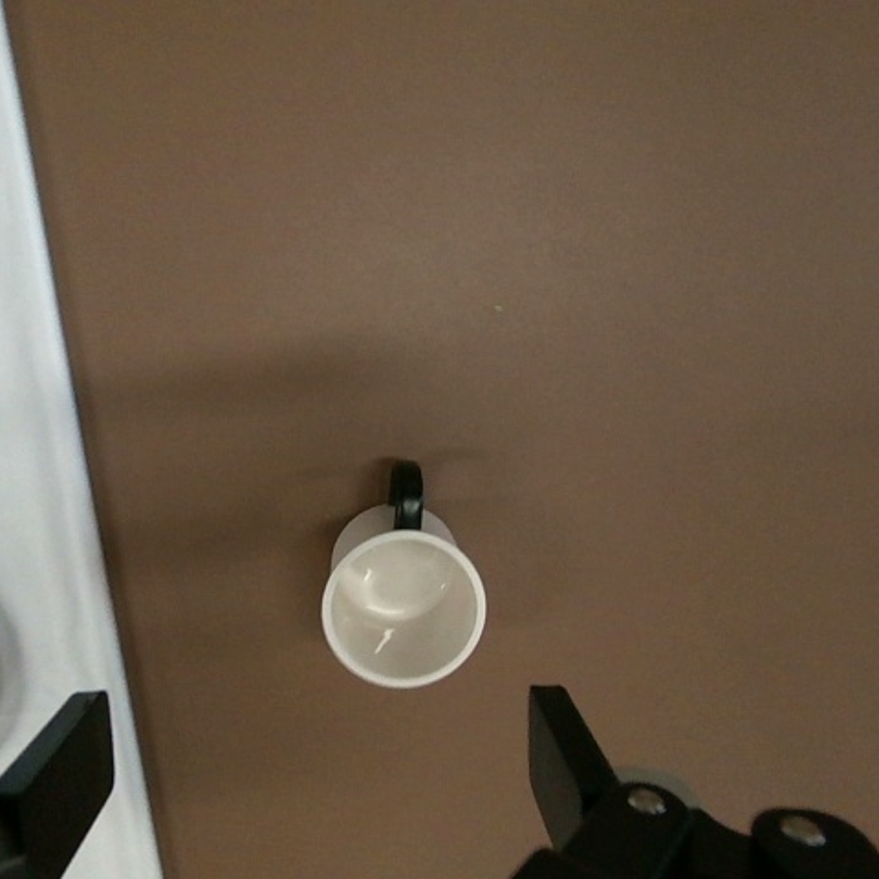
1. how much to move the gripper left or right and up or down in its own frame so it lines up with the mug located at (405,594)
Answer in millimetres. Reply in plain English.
In the tool frame, pointing the fingers straight at the mug located at (405,594) calls for a shift of 41 mm right and 84 mm down.
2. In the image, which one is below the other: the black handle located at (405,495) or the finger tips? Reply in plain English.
The finger tips appear below the black handle located at (405,495) in the image.
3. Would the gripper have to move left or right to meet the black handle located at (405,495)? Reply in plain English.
With respect to the fingers, the black handle located at (405,495) is located on the right.
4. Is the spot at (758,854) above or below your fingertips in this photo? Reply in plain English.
In the photo, the spot at (758,854) is below the fingertips.
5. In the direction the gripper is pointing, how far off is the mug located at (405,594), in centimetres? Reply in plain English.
The gripper's remaining advance to be level with the mug located at (405,594) is 32.2 cm.
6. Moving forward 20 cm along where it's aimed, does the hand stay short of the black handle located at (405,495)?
Yes.
